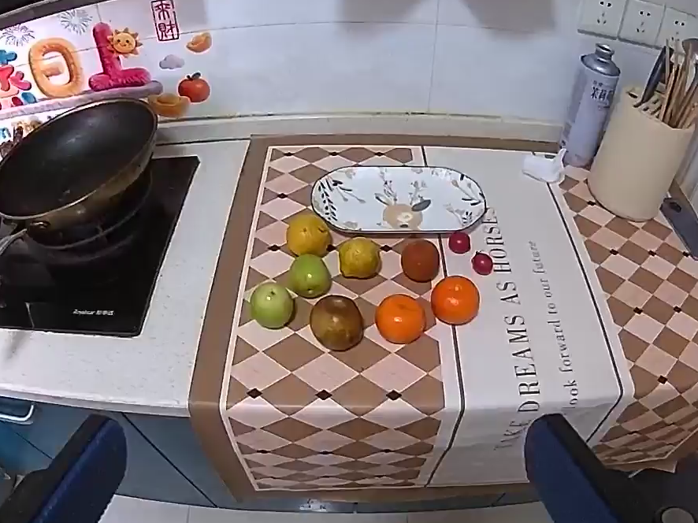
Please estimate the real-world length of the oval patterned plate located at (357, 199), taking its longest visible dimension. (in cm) 28.3
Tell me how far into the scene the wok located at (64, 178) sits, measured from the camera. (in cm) 76.6
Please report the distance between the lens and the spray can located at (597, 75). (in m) 0.697
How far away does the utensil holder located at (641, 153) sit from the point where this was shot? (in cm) 65.0
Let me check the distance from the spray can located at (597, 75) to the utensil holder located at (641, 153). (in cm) 16.3
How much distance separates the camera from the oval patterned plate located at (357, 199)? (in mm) 780
